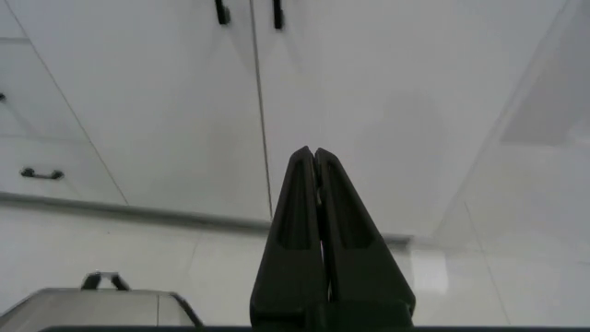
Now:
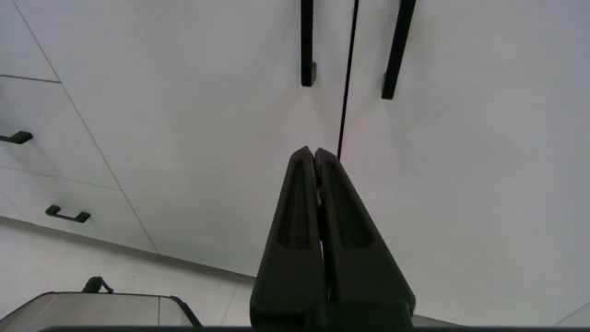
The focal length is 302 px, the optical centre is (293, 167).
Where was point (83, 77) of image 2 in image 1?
[50, 35]
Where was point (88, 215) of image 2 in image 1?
[61, 173]
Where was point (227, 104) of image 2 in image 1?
[168, 48]
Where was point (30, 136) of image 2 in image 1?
[2, 97]
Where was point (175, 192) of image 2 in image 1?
[137, 136]
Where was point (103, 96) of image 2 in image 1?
[69, 50]
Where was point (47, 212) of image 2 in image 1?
[21, 174]
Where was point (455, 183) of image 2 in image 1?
[343, 98]
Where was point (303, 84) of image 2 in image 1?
[220, 22]
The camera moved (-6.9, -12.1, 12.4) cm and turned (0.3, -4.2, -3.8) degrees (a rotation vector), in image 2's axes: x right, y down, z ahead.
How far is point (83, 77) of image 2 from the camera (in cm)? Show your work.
Same point in image 1: (50, 35)
Lens distortion: small
Without the rotation = (50, 35) rotated by (-0.3, 4.2, 3.8) degrees = (93, 29)
Parallax in y = 29 - 77 = -48 px
Pixels from centre = 29 - 167 = -138 px
Depth = (focal length × move down - pixels from centre × move ahead) / parallax = (302 × (-12.1) - (-138) × 12.4) / (-48) = (-3654.2 - (-1711.2)) / (-48) = -1943 / (-48) = 40.5 cm
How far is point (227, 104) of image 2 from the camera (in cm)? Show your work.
Same point in image 1: (168, 48)
Lens distortion: small
Without the rotation = (168, 48) rotated by (-0.3, 4.2, 3.8) degrees = (201, 46)
Parallax in y = 46 - 104 = -58 px
Pixels from centre = 46 - 167 = -121 px
Depth = (focal length × move down - pixels from centre × move ahead) / parallax = (302 × (-12.1) - (-121) × 12.4) / (-58) = (-3654.2 - (-1500.4)) / (-58) = -2153.8 / (-58) = 37.1 cm
